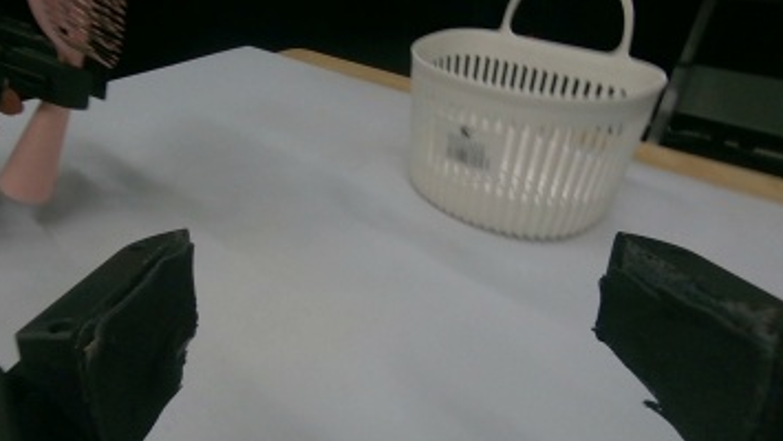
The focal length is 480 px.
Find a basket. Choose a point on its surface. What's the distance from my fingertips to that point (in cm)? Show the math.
Where the fingertips would meet: pixel (385, 256), depth ≈ 11.2 cm
Basket: pixel (530, 131), depth ≈ 27.3 cm
Ahead = object depth - fingertip depth = 27.3 - 11.2 = 16.1 cm
Right of the fingertips ≈ 9.6 cm
Down from the fingertips ≈ -6.2 cm
Straight-line distance = √(ahead² + right² + down²) = √(16.1² + 9.6² + (-6.2)²) = 19.7 cm
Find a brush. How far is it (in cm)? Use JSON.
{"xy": [65, 31], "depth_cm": 25.2}
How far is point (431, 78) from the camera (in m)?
0.300
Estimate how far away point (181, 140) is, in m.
0.445
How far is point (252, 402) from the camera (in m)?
0.219
